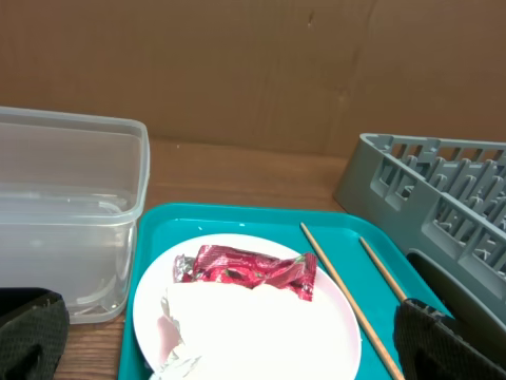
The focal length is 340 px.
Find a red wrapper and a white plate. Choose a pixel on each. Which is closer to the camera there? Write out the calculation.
Red wrapper: pixel (224, 264), depth: about 30.3 cm
White plate: pixel (155, 330), depth: about 25.9 cm
Comparison: 25.9 < 30.3
Answer: white plate
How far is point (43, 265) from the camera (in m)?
0.234
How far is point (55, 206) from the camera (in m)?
0.382
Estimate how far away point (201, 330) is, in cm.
23.0
